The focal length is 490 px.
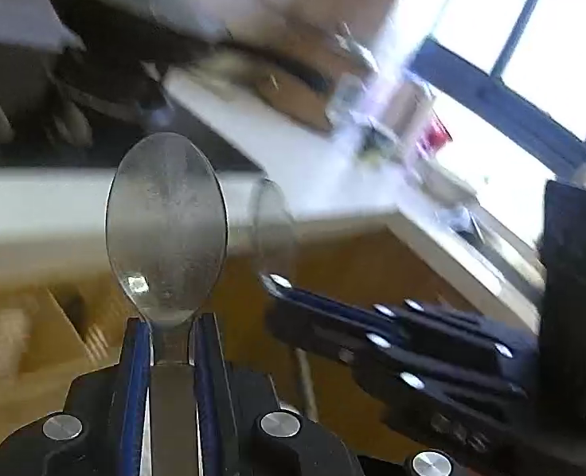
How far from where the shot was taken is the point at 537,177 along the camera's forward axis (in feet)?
4.894

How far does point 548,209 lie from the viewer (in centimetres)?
20.5

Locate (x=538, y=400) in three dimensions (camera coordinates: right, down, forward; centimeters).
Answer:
(9.0, 5.7, 15.2)

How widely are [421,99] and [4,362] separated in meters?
1.285

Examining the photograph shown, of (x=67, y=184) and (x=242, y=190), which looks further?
(x=242, y=190)

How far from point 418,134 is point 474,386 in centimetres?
132.9

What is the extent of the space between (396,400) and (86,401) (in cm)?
10.9

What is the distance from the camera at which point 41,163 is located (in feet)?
1.432

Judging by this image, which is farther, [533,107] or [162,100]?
[533,107]

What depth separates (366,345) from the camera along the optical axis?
18.2 cm

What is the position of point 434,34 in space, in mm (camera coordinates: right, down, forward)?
(533, -696, 1589)

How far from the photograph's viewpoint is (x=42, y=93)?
22.65 inches

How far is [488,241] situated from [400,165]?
351 mm

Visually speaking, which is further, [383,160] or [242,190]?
[383,160]

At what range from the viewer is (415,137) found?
1.392m

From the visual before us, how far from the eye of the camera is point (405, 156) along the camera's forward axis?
1426 millimetres

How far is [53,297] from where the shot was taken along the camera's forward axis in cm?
28.9

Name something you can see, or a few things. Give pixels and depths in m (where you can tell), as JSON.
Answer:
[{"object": "window", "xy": [565, 4]}, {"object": "wok", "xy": [127, 20], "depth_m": 0.550}, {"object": "metal spoon", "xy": [167, 219], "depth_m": 0.132}]
